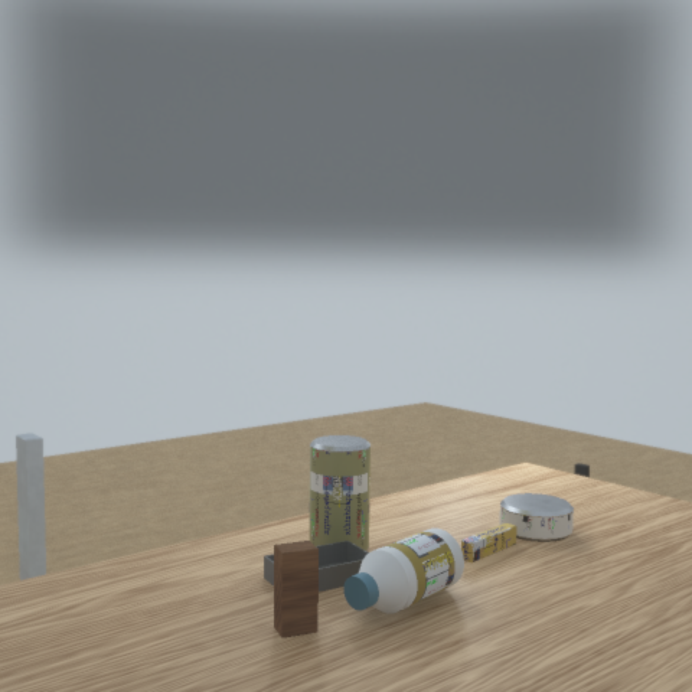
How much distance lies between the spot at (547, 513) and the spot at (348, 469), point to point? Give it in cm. 24.5 cm
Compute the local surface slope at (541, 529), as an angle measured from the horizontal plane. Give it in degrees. 90 degrees
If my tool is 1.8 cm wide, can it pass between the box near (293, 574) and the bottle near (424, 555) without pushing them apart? yes
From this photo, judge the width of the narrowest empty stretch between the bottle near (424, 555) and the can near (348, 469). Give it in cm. 7.9 cm
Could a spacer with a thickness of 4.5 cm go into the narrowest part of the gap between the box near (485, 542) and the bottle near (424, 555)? yes
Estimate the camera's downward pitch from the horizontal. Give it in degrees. 6 degrees
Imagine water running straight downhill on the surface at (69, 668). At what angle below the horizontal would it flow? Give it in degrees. 0 degrees
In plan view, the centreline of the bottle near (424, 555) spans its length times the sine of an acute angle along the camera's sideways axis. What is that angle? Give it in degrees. 42 degrees
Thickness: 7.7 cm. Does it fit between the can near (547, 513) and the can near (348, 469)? yes
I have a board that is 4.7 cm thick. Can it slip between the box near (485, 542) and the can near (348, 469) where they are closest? yes
